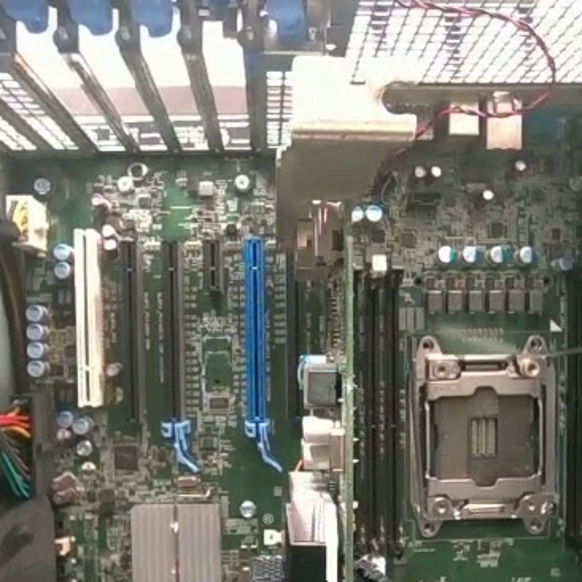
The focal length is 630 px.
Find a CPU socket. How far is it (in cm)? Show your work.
Location: (481, 409)
Edge pixels: (481, 355), (481, 519)
Apparent span = 519 - 355 = 164 px
Real span: about 8.4 cm
Depth = focal length * real span / apparent span = 630 * 8.4 / 164 = 32.3 cm
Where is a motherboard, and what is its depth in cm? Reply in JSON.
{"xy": [481, 288], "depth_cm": 31.8}
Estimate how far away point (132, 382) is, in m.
0.31
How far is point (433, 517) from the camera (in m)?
0.32
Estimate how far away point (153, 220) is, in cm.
31.3
